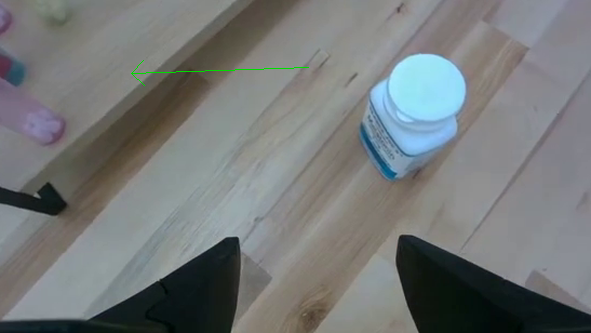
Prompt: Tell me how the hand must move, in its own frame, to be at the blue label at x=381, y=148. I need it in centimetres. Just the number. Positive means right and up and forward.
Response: (5, 0, 12)

